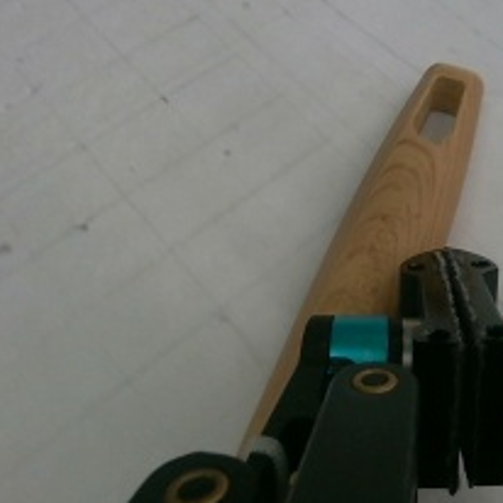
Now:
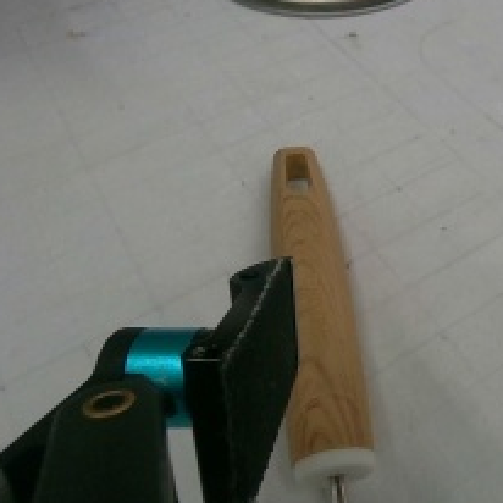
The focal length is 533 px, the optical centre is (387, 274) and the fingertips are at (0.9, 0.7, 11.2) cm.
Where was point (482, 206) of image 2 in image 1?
[283, 113]
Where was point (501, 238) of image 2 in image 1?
[309, 157]
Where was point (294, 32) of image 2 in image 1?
out of view
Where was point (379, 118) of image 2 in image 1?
out of view
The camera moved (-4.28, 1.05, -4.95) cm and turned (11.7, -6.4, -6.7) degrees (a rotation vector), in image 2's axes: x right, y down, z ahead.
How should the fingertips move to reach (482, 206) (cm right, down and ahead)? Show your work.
In image 1: (283, 113)
Lens distortion: small
With the camera's turn undone = (283, 113) rotated by (-11.7, 6.4, 6.7) degrees = (359, 221)
Parallax in x = 359 - 482 = -123 px
Pixels from centre = 359 - 387 = -28 px
Depth = (focal length * move right - pixels from centre * move ahead) / parallax = (533 * (-4.28) - (-28) * (-4.95)) / (-123) = (-2281.24 - 138.6) / (-123) = -2419.84 / (-123) = 19.7 cm
Right of the camera = (x - centre x) * depth / focal length = (482 - 387) * 19.7 / 533 = 3.5 cm
Down from the camera = (y - centre y) * depth / focal length = (206 - 274) * 19.7 / 533 = -2.5 cm
Offset = (right, down, depth) - fingertips = (3.5, -2.5, 19.7) - (0.9, 0.7, 11.2) = (2.6, -3.2, 8.5) cm
Is that point where the fingertips would close? no
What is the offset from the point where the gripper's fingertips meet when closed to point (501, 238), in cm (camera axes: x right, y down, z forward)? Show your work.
In image 1: (309, 157)
Lens distortion: small
With the camera's turn undone = (309, 157) rotated by (-11.7, 6.4, 6.7) degrees = (378, 264)
Parallax in x = 378 - 501 = -123 px
Pixels from centre = 378 - 387 = -9 px
Depth = (focal length * move right - pixels from centre * move ahead) / parallax = (533 * (-4.28) - (-9) * (-4.95)) / (-123) = (-2281.24 - 44.55) / (-123) = -2325.79 / (-123) = 18.9 cm
Right of the camera = (x - centre x) * depth / focal length = (501 - 387) * 18.9 / 533 = 4.0 cm
Down from the camera = (y - centre y) * depth / focal length = (238 - 274) * 18.9 / 533 = -1.3 cm
Offset = (right, down, depth) - fingertips = (4.0, -1.3, 18.9) - (0.9, 0.7, 11.2) = (3.1, -2.0, 7.7) cm
Is that point where the fingertips would close? no
